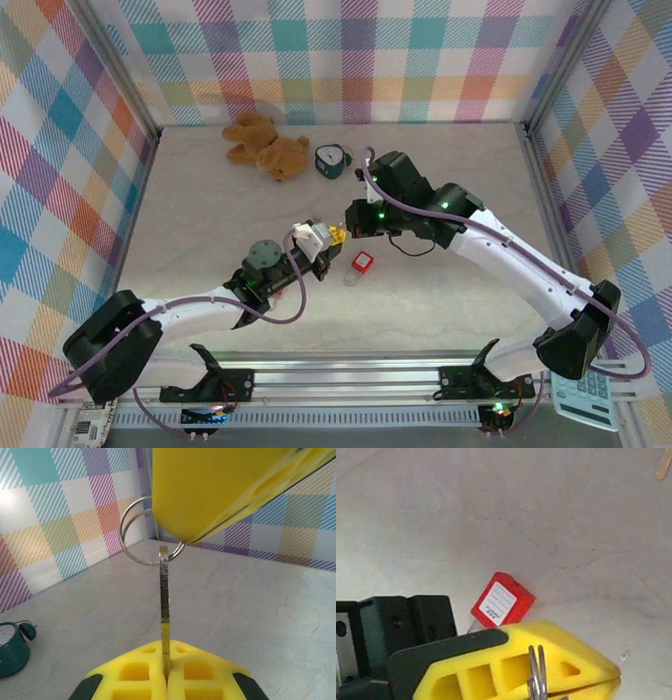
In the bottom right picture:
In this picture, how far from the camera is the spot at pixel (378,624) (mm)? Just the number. 173
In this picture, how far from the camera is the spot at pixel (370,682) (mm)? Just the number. 146
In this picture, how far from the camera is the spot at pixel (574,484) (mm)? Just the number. 381
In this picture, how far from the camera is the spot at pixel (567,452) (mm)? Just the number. 388
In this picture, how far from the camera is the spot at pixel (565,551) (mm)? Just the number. 378
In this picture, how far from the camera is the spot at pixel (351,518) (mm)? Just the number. 534
